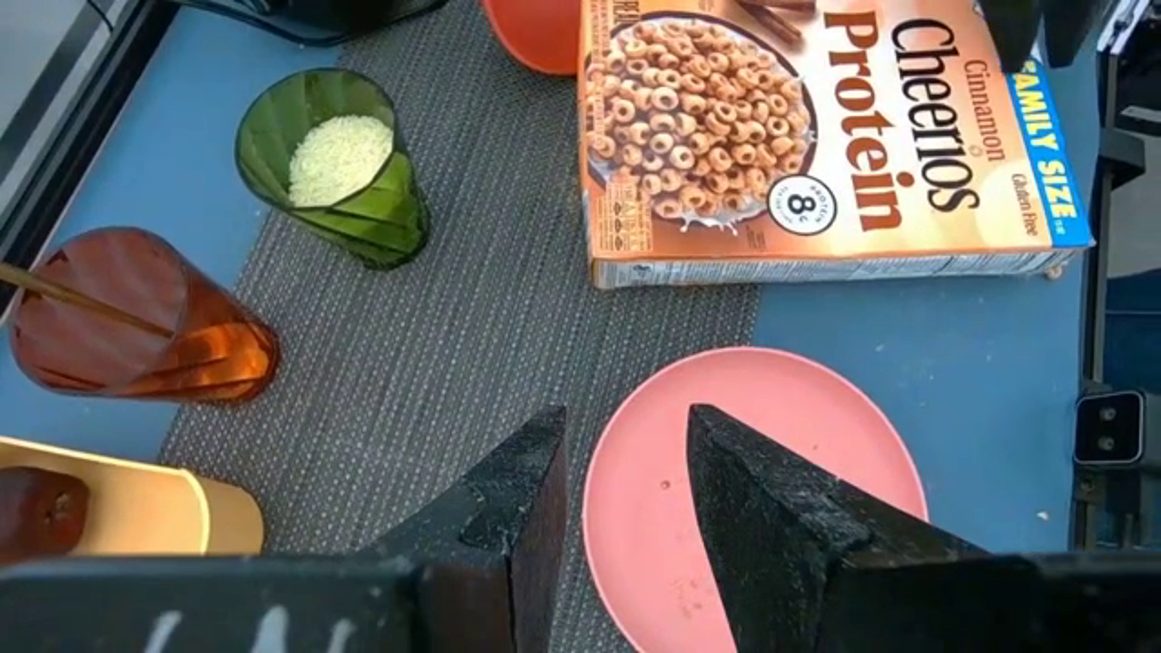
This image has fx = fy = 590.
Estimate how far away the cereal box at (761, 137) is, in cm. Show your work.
Actual size ≈ 29.7 cm
Endpoints: (583, 144), (1058, 128)
Apparent size = √((1058 − 583)² + (144 − 128)²) = 475 px
Distance = focal length × actual size / apparent size = 590 × 29.7 / 475 = 36.9 cm
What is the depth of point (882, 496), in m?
0.345
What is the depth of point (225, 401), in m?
0.367
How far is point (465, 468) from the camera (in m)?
0.370
